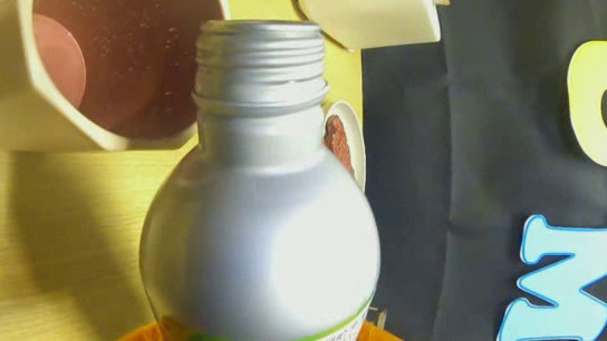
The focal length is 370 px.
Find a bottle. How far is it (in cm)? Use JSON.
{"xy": [258, 227], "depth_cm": 7.2}
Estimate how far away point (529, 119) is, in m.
0.560
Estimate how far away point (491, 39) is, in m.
0.589
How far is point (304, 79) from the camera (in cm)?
7.1
